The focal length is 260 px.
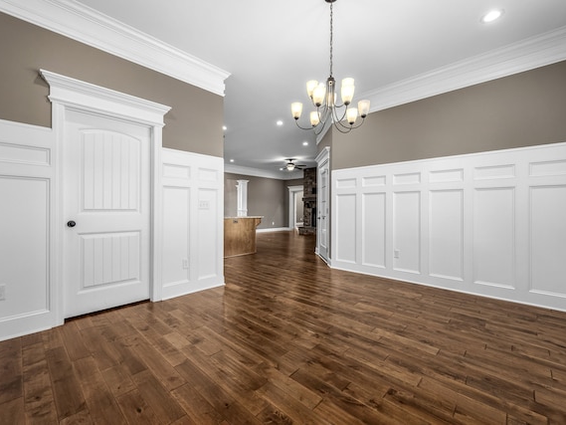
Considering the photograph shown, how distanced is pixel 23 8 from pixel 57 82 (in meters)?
0.59

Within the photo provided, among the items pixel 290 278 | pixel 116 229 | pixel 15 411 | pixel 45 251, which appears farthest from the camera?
pixel 290 278

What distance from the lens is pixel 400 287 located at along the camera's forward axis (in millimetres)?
3661

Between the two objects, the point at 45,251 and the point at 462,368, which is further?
the point at 45,251

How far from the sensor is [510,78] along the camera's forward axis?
3.17 meters

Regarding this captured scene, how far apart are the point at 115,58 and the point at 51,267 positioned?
2178mm

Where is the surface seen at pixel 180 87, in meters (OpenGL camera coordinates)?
(-1.28, 1.56, -3.17)

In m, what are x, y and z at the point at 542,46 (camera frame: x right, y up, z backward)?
(2.83, 1.82, -2.93)

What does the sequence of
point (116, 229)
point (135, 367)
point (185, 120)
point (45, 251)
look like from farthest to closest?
1. point (185, 120)
2. point (116, 229)
3. point (45, 251)
4. point (135, 367)

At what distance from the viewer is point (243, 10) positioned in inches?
94.7

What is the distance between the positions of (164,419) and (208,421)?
23 centimetres

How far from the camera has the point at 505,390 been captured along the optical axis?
160 centimetres

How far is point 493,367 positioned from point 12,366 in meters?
3.28

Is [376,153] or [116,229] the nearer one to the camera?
[116,229]

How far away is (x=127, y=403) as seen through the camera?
1.39 m

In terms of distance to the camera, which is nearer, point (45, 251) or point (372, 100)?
point (45, 251)

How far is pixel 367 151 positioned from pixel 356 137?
338 millimetres

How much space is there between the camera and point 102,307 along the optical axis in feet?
8.62

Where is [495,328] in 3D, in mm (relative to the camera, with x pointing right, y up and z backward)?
(1933, -1061, -2423)

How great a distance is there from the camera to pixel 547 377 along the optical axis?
1.73 meters

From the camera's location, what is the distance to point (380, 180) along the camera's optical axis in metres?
4.20

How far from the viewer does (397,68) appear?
3525mm

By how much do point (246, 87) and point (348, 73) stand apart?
5.00 feet
